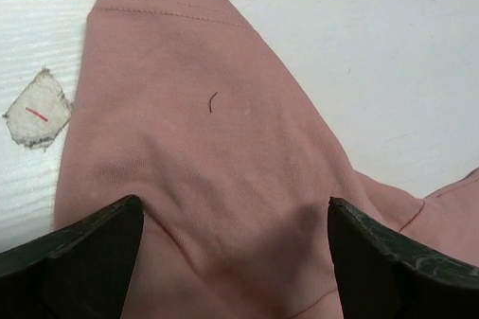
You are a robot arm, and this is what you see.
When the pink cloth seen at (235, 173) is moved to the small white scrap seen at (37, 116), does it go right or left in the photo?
Left
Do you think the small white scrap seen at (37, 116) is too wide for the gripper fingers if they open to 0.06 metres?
No
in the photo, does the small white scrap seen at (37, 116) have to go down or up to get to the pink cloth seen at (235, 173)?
Down
